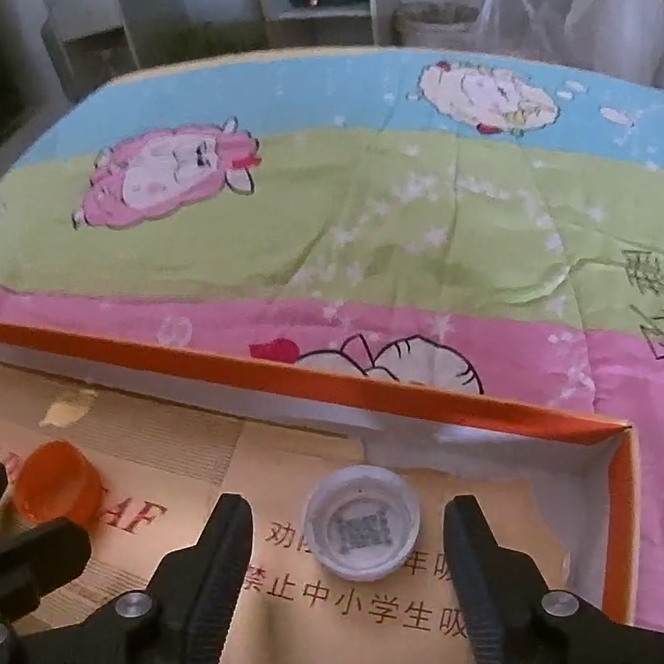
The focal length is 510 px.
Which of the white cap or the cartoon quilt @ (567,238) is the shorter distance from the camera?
white cap
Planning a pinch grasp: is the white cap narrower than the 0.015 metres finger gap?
No.
